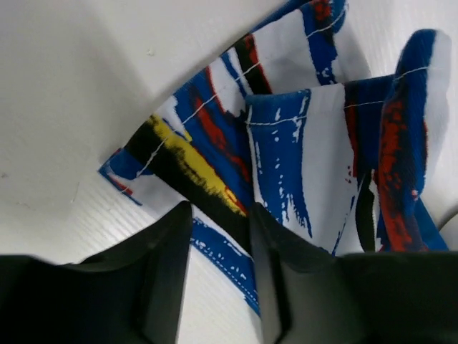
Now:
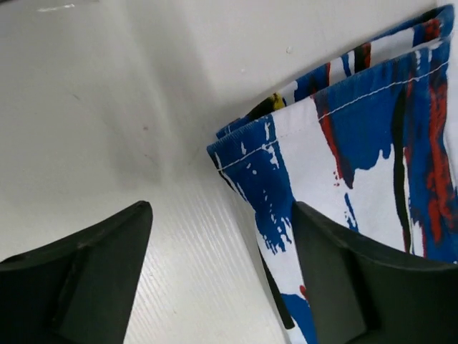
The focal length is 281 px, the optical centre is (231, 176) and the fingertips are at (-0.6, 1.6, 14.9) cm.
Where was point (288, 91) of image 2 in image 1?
[167, 109]
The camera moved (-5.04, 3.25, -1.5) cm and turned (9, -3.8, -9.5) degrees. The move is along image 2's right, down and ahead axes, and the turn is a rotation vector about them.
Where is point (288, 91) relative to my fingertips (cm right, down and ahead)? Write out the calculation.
In image 1: (167, 109)
Lens distortion: small
Without the rotation = (167, 109) rotated by (-9, 3.8, 9.5) degrees = (196, 147)
Disparity in x = 196 - 288 = -92 px
Pixels from centre = 196 - 231 = -35 px
Depth = (focal length * move right - pixels from centre * move ahead) / disparity = (281 * (-5.04) - (-35) * (-1.5)) / (-92) = (-1416.24 - 52.5) / (-92) = -1468.74 / (-92) = 16.0 cm
Right of the camera = (x - centre x) * depth / focal length = (288 - 231) * 16.0 / 281 = 3.2 cm
Down from the camera = (y - centre y) * depth / focal length = (91 - 176) * 16.0 / 281 = -4.8 cm
From the fingertips = (right, down, depth) - fingertips = (3.2, -4.8, 16.0) - (-0.6, 1.6, 14.9) = (3.8, -6.4, 1.1) cm
Between the fingers? no
